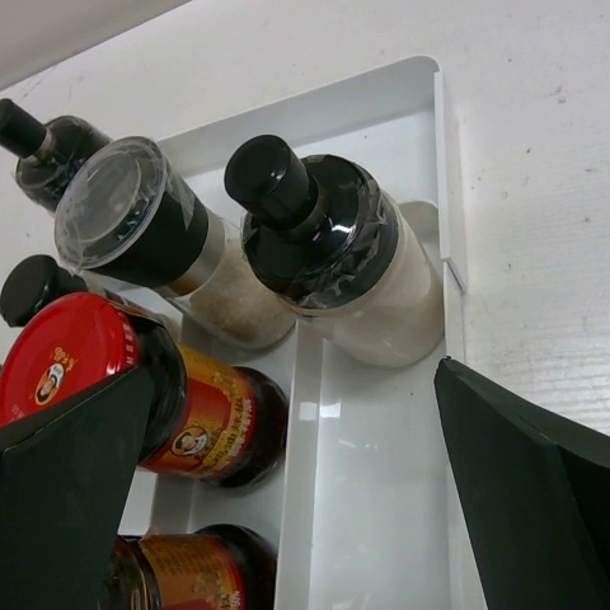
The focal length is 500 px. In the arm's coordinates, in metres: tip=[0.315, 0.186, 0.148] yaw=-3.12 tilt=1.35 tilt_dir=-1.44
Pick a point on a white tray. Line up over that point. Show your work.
White tray: at (361, 514)
Going straight down, the gripper lands at: (413, 444)
Gap right in the image: about -0.031 m
Gap up in the image: about -0.030 m
Image right, in the arm's axes = (cos(yaw), sin(yaw)) = (cos(-3.12), sin(-3.12)) = (-1.000, -0.022)
Image up, in the arm's axes = (-sin(yaw), cos(yaw)) = (0.022, -1.000)
Move = gap right * image right + gap up * image up = -0.031 * (-1.000, -0.022) + (-0.030) * (0.022, -1.000) = (0.030, 0.031) m
New position = tip + move = (0.315, 0.186) + (0.030, 0.031) = (0.345, 0.217) m
Length of the move = sqrt(0.030^2 + 0.031^2) = 0.043 m
Lined up to begin with (within 0.02 m)? 0.043 >= 0.02, so no
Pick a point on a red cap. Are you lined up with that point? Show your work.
Red cap: at (79, 339)
Going straight down, the gripper lands at: (413, 444)
Gap right in the image: about -0.080 m
Gap up in the image: about 0.022 m
Image right, in the arm's axes = (cos(yaw), sin(yaw)) = (cos(-3.12), sin(-3.12)) = (-1.000, -0.022)
Image up, in the arm's axes = (-sin(yaw), cos(yaw)) = (0.022, -1.000)
Move = gap right * image right + gap up * image up = -0.080 * (-1.000, -0.022) + 0.022 * (0.022, -1.000) = (0.080, -0.020) m
New position = tip + move = (0.315, 0.186) + (0.080, -0.020) = (0.395, 0.166) m
Length of the move = sqrt(0.080^2 + (-0.020)^2) = 0.082 m
Lined up (within 0.02 m)? 0.082 >= 0.02, so no
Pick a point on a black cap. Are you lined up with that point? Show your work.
Black cap: at (8, 123)
Going straight down, the gripper lands at: (413, 444)
Gap right in the image: about -0.165 m
Gap up in the image: about 0.164 m
Image right, in the arm's axes = (cos(yaw), sin(yaw)) = (cos(-3.12), sin(-3.12)) = (-1.000, -0.022)
Image up, in the arm's axes = (-sin(yaw), cos(yaw)) = (0.022, -1.000)
Move = gap right * image right + gap up * image up = -0.165 * (-1.000, -0.022) + 0.164 * (0.022, -1.000) = (0.169, -0.160) m
New position = tip + move = (0.315, 0.186) + (0.169, -0.160) = (0.484, 0.026) m
Length of the move = sqrt(0.169^2 + (-0.160)^2) = 0.233 m
Lined up (within 0.02 m)? 0.233 >= 0.02, so no
